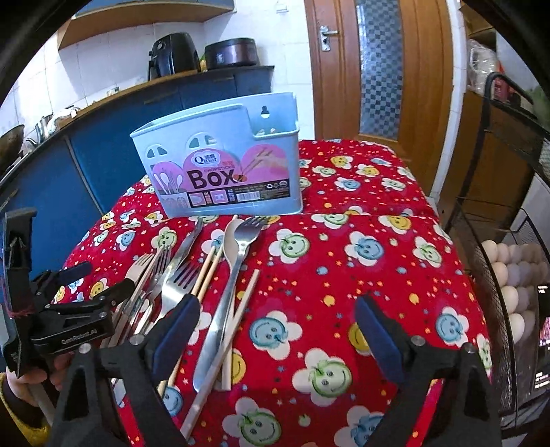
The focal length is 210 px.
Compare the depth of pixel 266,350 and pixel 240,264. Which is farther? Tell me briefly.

It would be pixel 240,264.

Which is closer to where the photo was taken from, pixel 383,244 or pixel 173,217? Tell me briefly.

Closer: pixel 383,244

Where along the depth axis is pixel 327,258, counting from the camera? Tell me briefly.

Its depth is about 19.1 cm.

